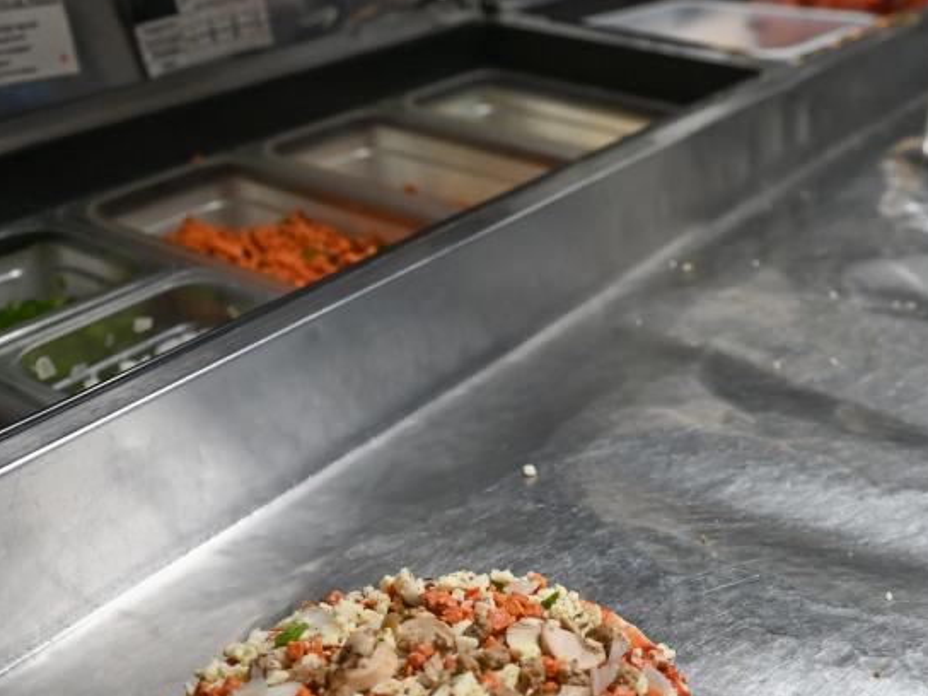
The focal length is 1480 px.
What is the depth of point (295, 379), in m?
0.93
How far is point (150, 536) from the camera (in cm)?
86.9
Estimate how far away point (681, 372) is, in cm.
106.7
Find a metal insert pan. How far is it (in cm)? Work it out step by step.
Position in the image: (248, 207)
Edge pixels: (94, 203), (442, 214)
Span in pixels = sqrt((442 - 94)^2 + (214 - 203)^2) = 348 px
Actual span ≈ 29.2 cm
Depth = focal length * actual span / span in pixels = 1480 * 29.2 / 348 = 124.2 cm
